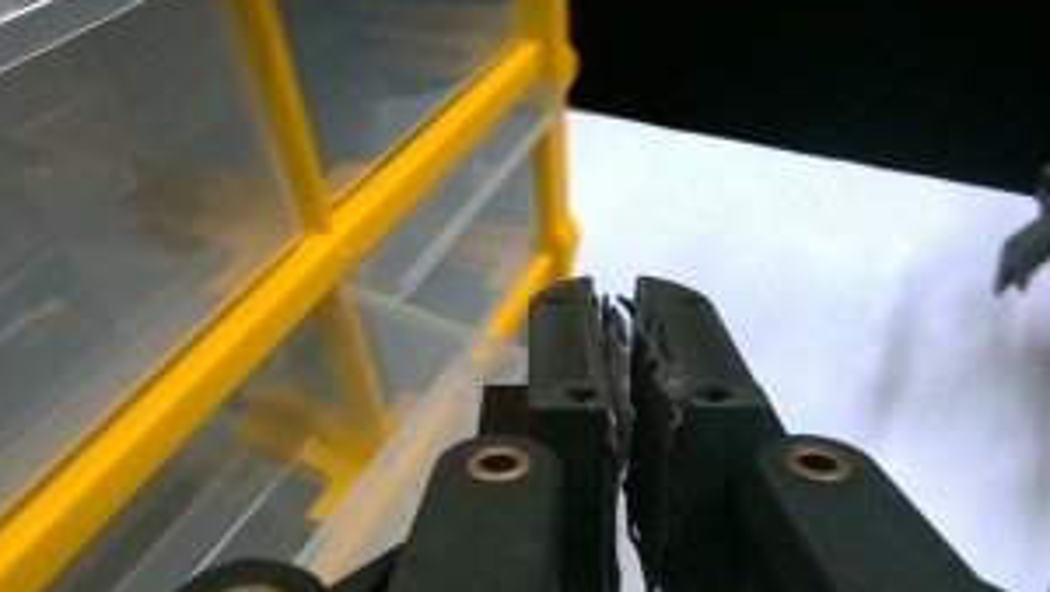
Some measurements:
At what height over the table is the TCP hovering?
24.6 cm.
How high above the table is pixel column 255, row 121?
25.0 cm.
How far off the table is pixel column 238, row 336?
21.4 cm.
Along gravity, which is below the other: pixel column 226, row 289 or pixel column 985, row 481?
Pixel column 985, row 481.
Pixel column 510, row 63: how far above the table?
21.4 cm.
